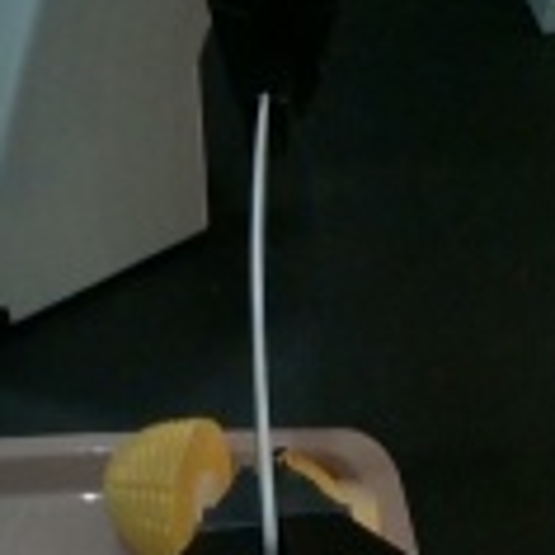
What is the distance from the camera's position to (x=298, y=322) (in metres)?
0.332

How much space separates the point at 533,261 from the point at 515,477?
10.0cm

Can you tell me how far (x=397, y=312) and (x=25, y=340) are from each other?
0.166 m

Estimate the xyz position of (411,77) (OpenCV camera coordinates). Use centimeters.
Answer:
(7.9, -8.8, 44.8)

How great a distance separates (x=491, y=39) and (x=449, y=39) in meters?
0.026

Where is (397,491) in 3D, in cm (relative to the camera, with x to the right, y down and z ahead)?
(4.5, 6.0, 27.3)

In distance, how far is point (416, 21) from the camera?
0.485 m

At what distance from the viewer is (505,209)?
0.379 m

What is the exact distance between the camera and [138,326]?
330 millimetres

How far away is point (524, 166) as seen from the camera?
400 mm

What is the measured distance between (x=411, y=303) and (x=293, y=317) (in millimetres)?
54

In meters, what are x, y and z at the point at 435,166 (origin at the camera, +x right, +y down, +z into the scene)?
(0.083, -0.043, 0.399)

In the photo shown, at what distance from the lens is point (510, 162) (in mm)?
401

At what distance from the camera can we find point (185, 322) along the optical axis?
333 millimetres

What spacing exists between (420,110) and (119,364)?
0.690 ft

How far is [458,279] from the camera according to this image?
350mm

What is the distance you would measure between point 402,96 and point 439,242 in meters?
0.097

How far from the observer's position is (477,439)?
0.296 m
